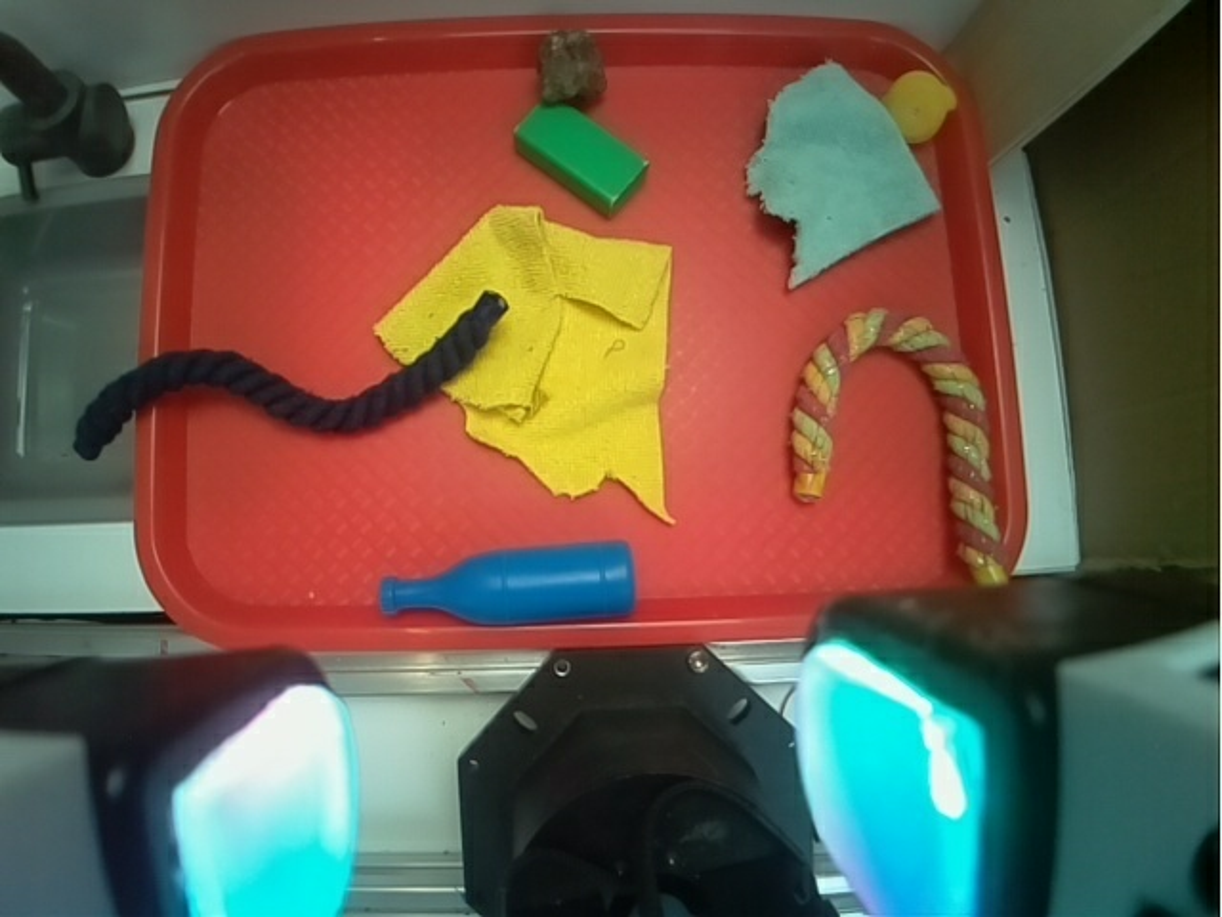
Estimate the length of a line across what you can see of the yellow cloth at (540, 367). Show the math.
Physical size ≈ 12.5 cm
Edge pixels: (514, 457), (580, 231)
Size in pixels = √((580 − 514)² + (457 − 231)²) = 235 px
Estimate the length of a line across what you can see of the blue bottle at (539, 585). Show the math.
Physical size ≈ 12.4 cm
Edge pixels: (378, 597), (633, 579)
Size in pixels = √((633 − 378)² + (597 − 579)²) = 256 px
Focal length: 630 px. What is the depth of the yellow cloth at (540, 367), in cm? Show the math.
Depth = focal length × physical size ÷ size in pixels = 630 × 12.5 ÷ 235 = 33.5 cm
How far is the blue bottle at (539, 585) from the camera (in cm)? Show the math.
Depth = focal length × physical size ÷ size in pixels = 630 × 12.4 ÷ 256 = 30.5 cm
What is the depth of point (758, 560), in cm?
32.5
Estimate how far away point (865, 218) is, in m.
0.329
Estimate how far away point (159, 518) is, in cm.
31.1
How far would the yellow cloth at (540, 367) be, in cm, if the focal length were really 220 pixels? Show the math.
Depth = focal length × physical size ÷ size in pixels = 220 × 12.5 ÷ 235 = 11.7 cm
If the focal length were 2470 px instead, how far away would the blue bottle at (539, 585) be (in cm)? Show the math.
Depth = focal length × physical size ÷ size in pixels = 2470 × 12.4 ÷ 256 = 119.6 cm
